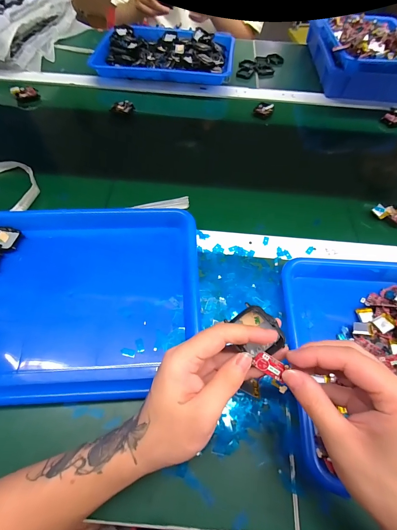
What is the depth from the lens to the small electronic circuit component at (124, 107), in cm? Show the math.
Opposite edges: (110, 108), (134, 109)
Physical size parallel to the image plane ≈ 5.3 cm
Size in the image = √((134 − 110)² + (109 − 108)²) = 24 px
Focal length ≈ 260 px
Depth = focal length × physical size / size in the image = 260 × 5.3 / 24 = 57.4 cm
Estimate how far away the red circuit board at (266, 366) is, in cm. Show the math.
Opposite edges: (253, 357), (282, 373)
Physical size parallel to the image plane ≈ 2.7 cm
Size in the image = √((282 − 253)² + (373 − 357)²) = 33 px
Depth = focal length × physical size / size in the image = 260 × 2.7 / 33 = 21.3 cm
